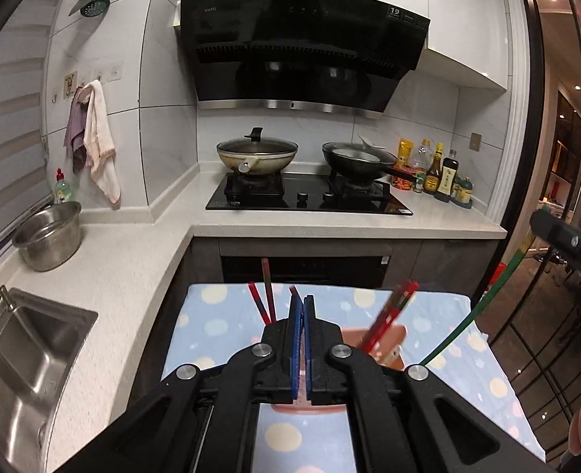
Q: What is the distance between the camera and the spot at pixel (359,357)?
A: 2.8 in
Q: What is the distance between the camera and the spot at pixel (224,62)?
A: 31.2 in
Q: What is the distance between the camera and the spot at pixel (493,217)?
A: 34.9 in
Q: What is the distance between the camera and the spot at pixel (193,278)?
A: 29.4 in
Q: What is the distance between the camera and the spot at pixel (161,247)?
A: 22.7 in
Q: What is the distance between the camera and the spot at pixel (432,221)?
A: 32.3 in
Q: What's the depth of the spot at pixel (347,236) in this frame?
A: 29.7 in
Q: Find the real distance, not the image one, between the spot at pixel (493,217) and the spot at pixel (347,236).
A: 32.3 in
